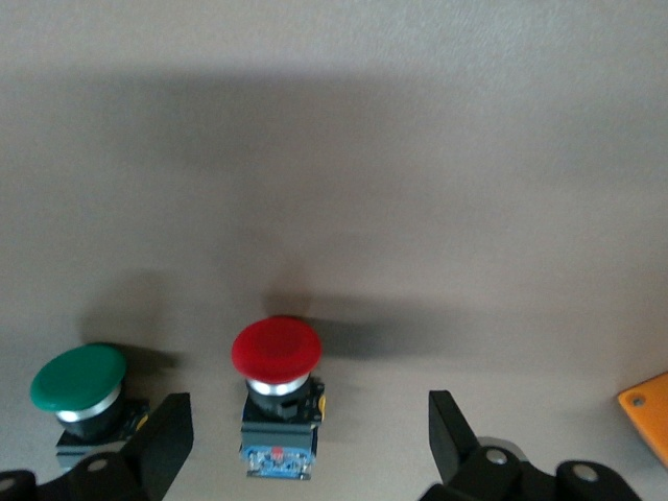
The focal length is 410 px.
Input: Give me the depth of the red cap. Reply in plain English. Not visible? Then just say "can't see it".
Output: The red cap appears at a camera distance of 0.18 m.
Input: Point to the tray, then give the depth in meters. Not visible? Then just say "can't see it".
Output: can't see it
Input: Relative to the camera, is the spot at pixel <438, 291> nearer than the spot at pixel <450, 433>? Reply YES or NO.
Output: NO
Input: What's the distance to the spot at pixel <96, 323> from the camera position? Reply in plain English.
Output: The range from the camera to the spot at pixel <96, 323> is 0.20 m.
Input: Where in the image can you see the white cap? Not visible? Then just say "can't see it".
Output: can't see it
